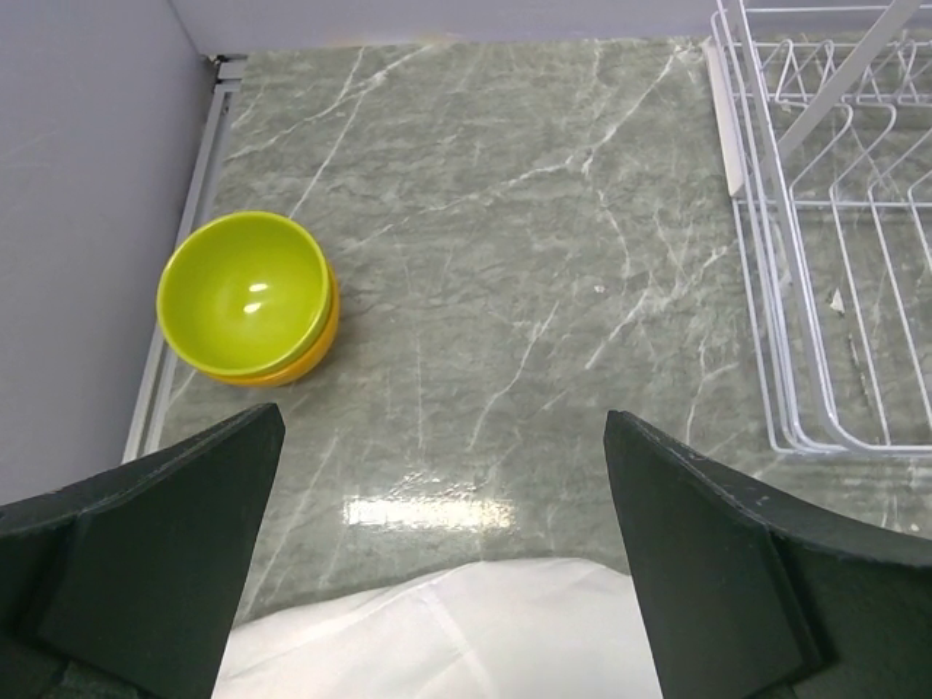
Operator: Relative to the white cloth at pixel column 510, row 629, is the gripper positioned on the left or the right in this image?
Robot: left
Operator: Would the orange bowl at pixel column 309, row 360 be too far away for the gripper fingertips to reach if they can move at most 0.2 m in a straight line? True or false?
Robot: true
Operator: Moving the white cloth at pixel column 510, row 629 toward the yellow-green bowl at pixel column 243, row 299: is that a move to the left or to the right in this view?
Robot: left
Operator: To put the white cloth at pixel column 510, row 629 at the orange bowl at pixel column 309, row 360, which way in the frame must it move? Answer with up or down.
Robot: up
Operator: Which direction in the image, down or up, should the yellow-green bowl at pixel column 243, row 299 be moved toward the white cloth at pixel column 510, row 629?
Robot: down
